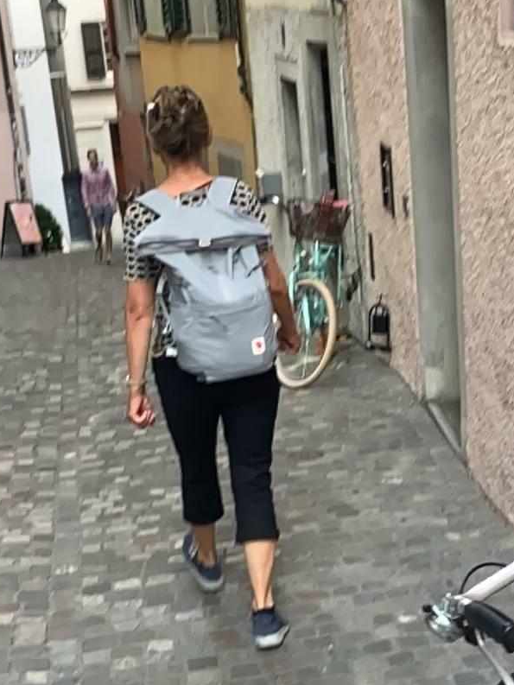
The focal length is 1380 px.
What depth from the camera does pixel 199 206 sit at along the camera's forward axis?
384 centimetres

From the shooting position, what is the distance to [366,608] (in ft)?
13.9

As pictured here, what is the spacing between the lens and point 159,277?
12.5 ft

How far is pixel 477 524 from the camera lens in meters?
4.87

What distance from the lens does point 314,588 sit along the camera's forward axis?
14.6 feet

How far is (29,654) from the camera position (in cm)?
414

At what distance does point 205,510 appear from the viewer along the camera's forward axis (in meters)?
4.20

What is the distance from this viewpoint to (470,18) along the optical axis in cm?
468

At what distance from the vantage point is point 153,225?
3827mm
